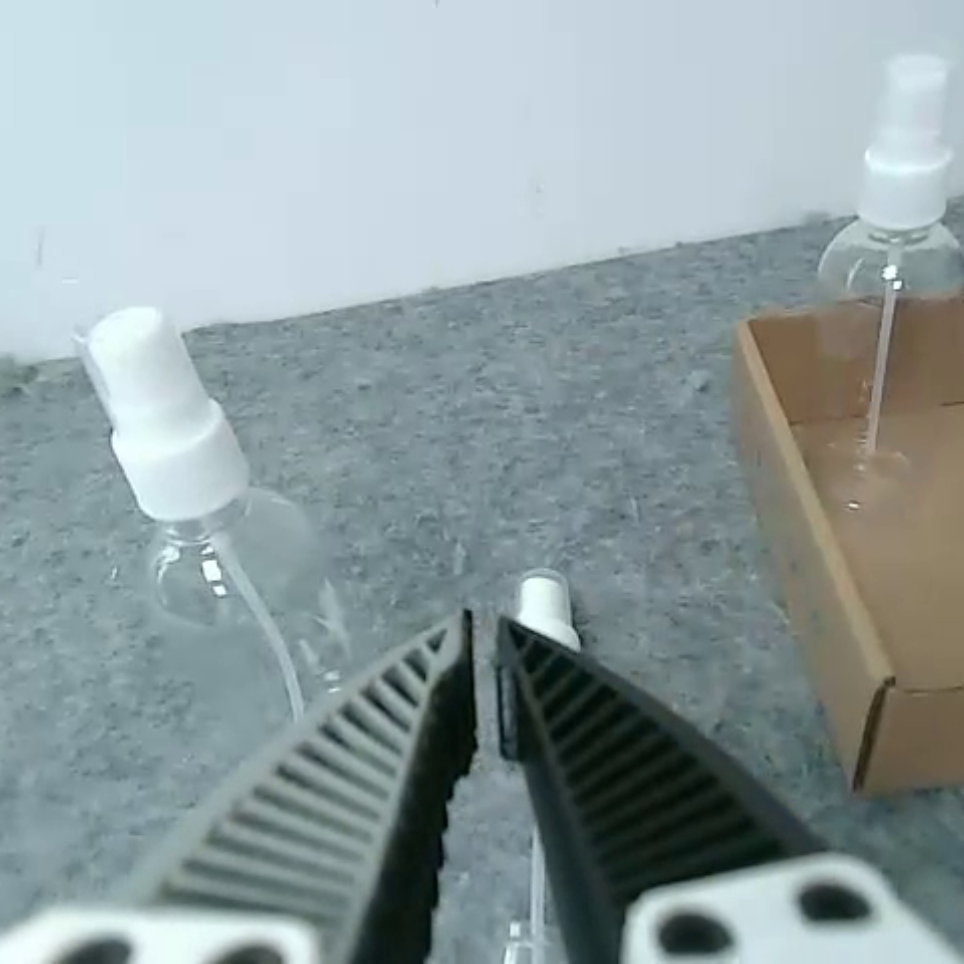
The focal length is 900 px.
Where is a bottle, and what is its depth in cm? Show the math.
Position in the image: (894, 266)
Endpoints: (817, 277), (963, 289)
Apparent span = √((963 - 817)² + (289 - 277)²) = 146 px
Real span ≈ 5.5 cm
Distance = focal length · real span / apparent span = 900 · 5.5 / 146 = 33.9 cm
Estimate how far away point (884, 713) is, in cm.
26.8
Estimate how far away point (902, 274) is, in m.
0.332
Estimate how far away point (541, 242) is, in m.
0.597
